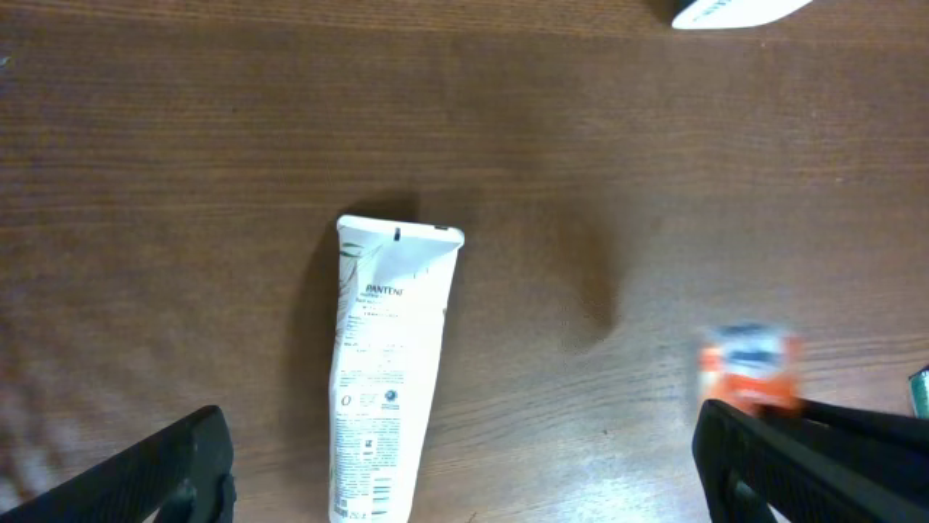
gripper tip distance to the white tube seen at [398, 254] = 0.18 metres
